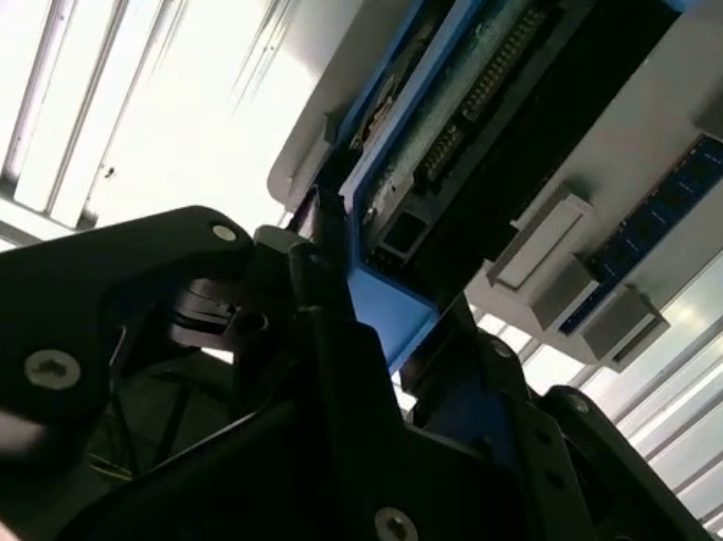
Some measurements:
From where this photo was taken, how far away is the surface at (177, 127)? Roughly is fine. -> Close to 26 centimeters.
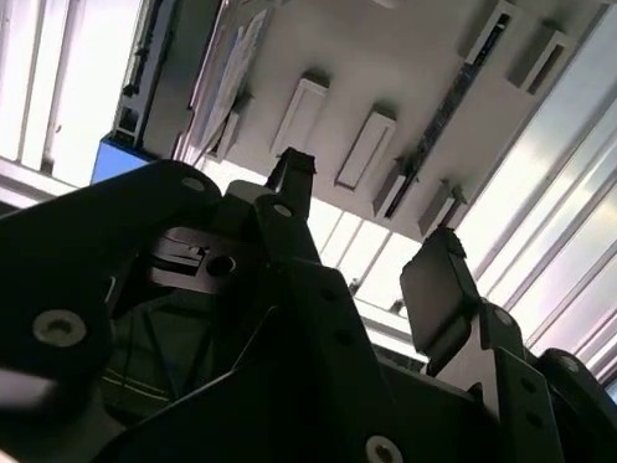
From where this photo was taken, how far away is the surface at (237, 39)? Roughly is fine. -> Close to 20 centimeters.
